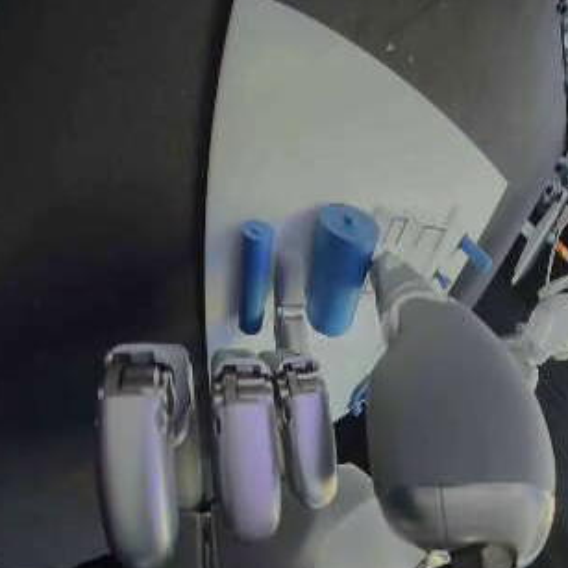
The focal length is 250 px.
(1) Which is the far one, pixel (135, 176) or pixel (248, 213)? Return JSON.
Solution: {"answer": "pixel (248, 213)"}
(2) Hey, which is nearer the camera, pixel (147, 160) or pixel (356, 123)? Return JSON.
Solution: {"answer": "pixel (147, 160)"}
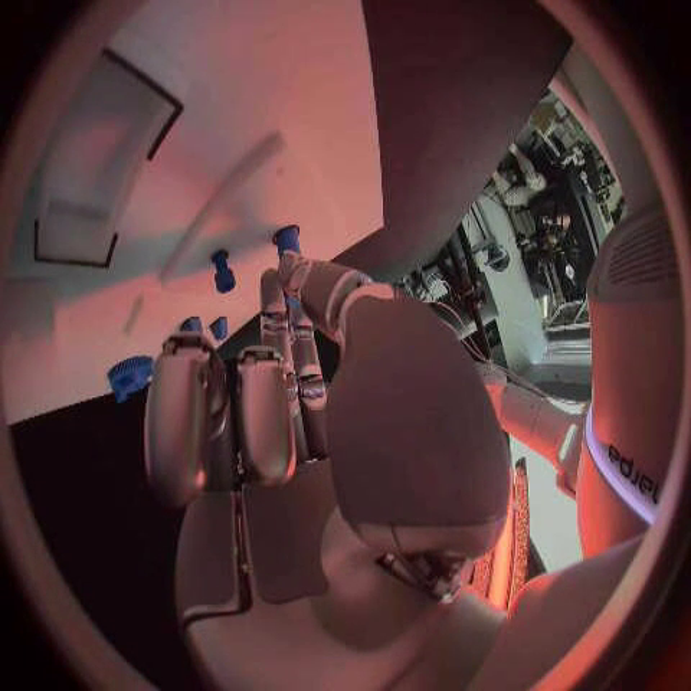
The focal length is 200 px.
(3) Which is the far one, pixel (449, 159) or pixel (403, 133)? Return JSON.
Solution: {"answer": "pixel (449, 159)"}
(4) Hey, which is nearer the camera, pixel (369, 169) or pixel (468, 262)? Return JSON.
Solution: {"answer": "pixel (369, 169)"}
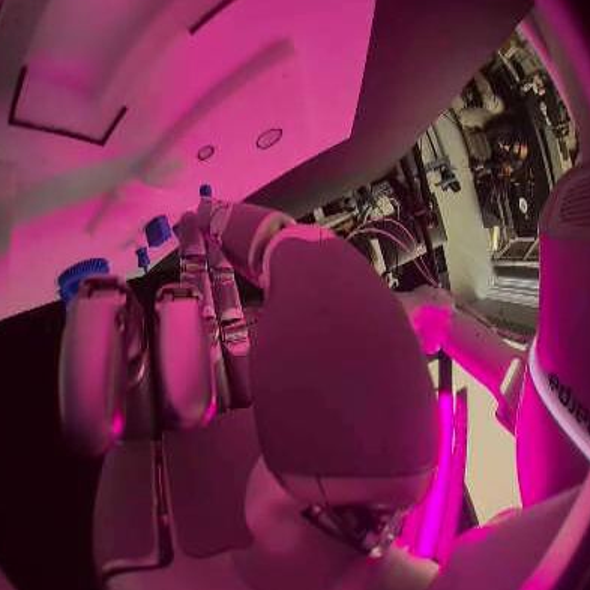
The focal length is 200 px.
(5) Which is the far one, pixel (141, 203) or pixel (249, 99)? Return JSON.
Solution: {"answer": "pixel (141, 203)"}
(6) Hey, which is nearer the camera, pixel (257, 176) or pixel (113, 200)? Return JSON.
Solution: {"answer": "pixel (113, 200)"}
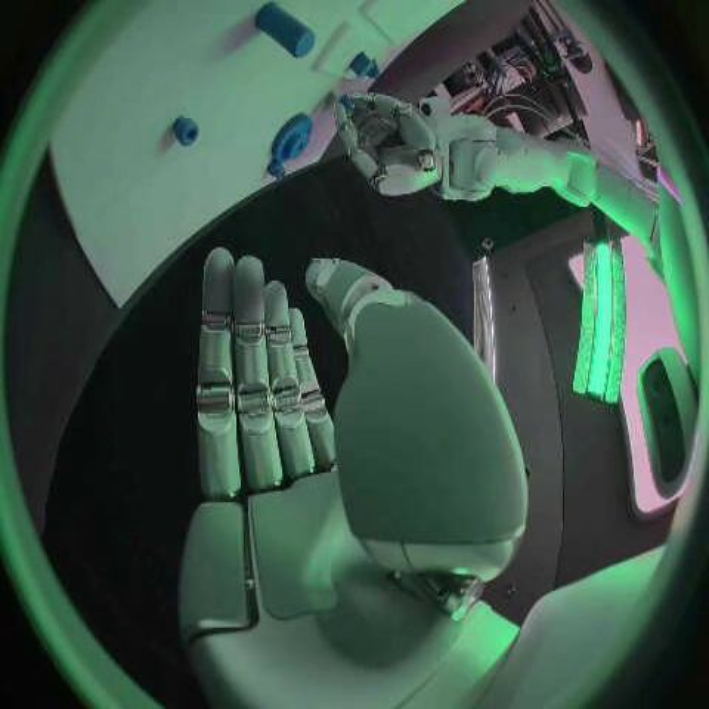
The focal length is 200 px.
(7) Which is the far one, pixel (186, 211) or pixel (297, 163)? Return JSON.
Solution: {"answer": "pixel (297, 163)"}
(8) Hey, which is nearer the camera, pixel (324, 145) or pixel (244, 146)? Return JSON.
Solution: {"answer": "pixel (244, 146)"}
